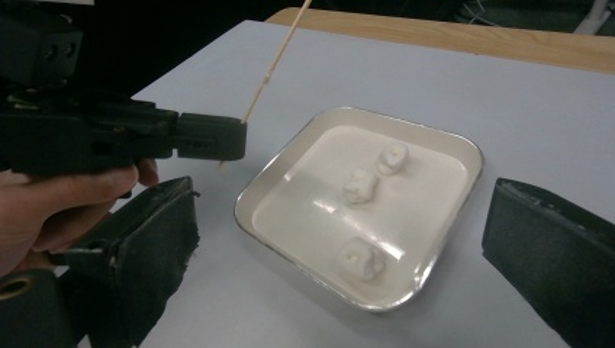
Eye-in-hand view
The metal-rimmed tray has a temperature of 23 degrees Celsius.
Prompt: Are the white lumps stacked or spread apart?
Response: Spread apart.

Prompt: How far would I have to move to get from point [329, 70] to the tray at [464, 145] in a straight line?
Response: Around 7.9 in

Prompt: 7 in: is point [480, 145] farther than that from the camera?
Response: Yes

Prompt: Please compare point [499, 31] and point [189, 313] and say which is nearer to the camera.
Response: Point [189, 313]

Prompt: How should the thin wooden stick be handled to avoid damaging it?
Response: Gently, without bending it.

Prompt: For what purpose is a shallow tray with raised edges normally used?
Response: It is normally used to hold or carry small items.

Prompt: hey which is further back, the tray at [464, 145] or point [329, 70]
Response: Point [329, 70]

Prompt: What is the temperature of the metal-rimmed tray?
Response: 23 degrees Celsius.

